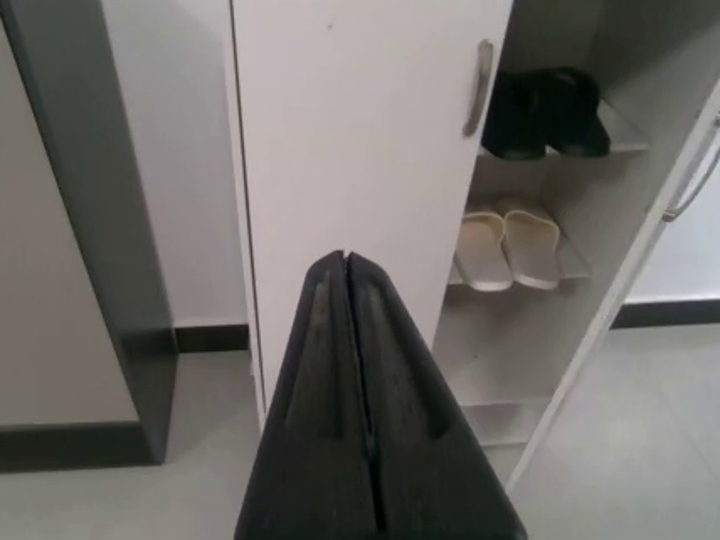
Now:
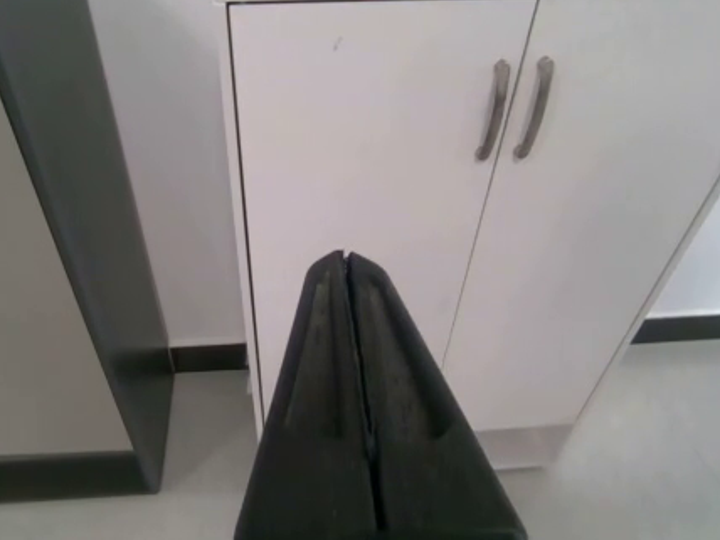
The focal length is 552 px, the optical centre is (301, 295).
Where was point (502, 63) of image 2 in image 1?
[485, 42]
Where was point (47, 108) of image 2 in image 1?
[62, 87]
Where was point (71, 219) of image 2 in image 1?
[83, 193]
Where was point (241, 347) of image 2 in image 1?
[243, 328]
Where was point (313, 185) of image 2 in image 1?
[310, 160]
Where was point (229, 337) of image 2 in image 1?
[232, 317]
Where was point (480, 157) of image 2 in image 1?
[466, 133]
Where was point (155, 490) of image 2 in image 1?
[160, 462]
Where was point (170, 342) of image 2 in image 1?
[174, 322]
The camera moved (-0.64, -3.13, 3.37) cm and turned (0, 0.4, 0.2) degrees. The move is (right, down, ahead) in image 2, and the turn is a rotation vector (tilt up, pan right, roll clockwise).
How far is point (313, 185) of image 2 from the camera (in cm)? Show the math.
Match in image 1: (310, 160)
Lens distortion: small
Without the rotation = (310, 160) rotated by (0, -0.4, -0.2) degrees = (306, 160)
Disparity in y = 160 - 185 = -25 px
Pixels from centre = 160 - 295 = -135 px
Depth = (focal length * move down - pixels from centre * move ahead) / disparity = (552 * (-3.13) - (-135) * 3.37) / (-25) = (-1727.76 - (-454.95)) / (-25) = -1272.81 / (-25) = 50.9 cm
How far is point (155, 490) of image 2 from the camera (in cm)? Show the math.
Match in image 1: (160, 462)
Lens distortion: small
Without the rotation = (160, 462) rotated by (0, -0.4, -0.2) degrees = (156, 463)
Disparity in y = 463 - 490 = -27 px
Pixels from centre = 463 - 295 = 168 px
Depth = (focal length * move down - pixels from centre * move ahead) / disparity = (552 * (-3.13) - 168 * 3.37) / (-27) = (-1727.76 - 566.16) / (-27) = -2293.92 / (-27) = 85.0 cm
